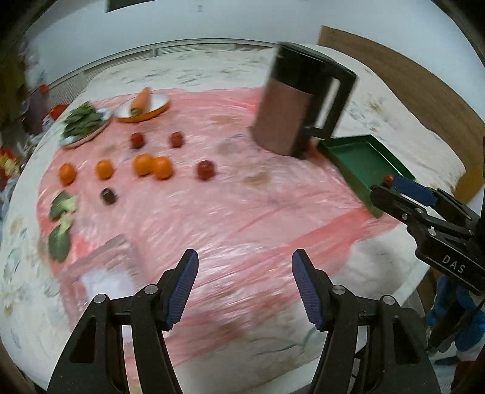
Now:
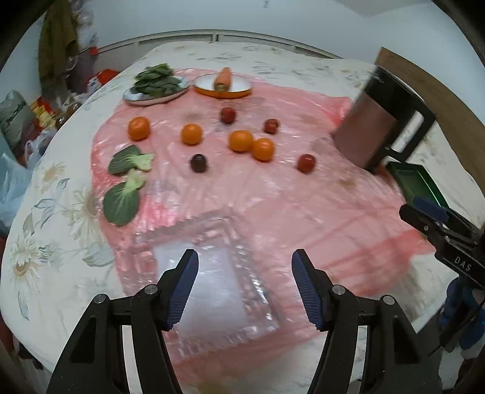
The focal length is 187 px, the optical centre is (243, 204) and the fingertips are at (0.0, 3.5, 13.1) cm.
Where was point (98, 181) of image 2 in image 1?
[43, 227]
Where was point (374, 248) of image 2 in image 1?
[287, 246]
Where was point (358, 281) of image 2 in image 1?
[264, 289]
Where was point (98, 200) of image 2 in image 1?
[45, 243]
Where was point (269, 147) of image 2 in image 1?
[164, 165]
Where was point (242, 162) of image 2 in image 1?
[144, 186]
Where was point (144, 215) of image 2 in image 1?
[74, 250]
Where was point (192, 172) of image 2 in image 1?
[104, 205]
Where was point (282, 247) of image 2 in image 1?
[170, 263]
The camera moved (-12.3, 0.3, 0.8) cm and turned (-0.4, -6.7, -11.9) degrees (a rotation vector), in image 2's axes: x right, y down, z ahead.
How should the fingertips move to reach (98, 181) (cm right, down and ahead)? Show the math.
Match in image 1: (43, 227)
Lens distortion: too large to triangulate
Depth ≈ 22.3 cm
Right of the camera ≈ -22.4 cm
Down from the camera ≈ -3.7 cm
Offset = (right, down, depth) - fingertips = (-22.4, -3.7, 22.3) - (0.0, 3.5, 13.1) = (-22.4, -7.2, 9.2) cm
Would closing now pinch that exact spot? no
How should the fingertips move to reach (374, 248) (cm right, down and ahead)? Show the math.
Match in image 1: (287, 246)
Lens distortion: too large to triangulate
Depth ≈ 22.3 cm
Right of the camera ≈ 19.6 cm
Down from the camera ≈ 6.5 cm
Offset = (right, down, depth) - fingertips = (19.6, 6.5, 22.3) - (0.0, 3.5, 13.1) = (19.6, 3.0, 9.2) cm
Would closing now pinch that exact spot? no
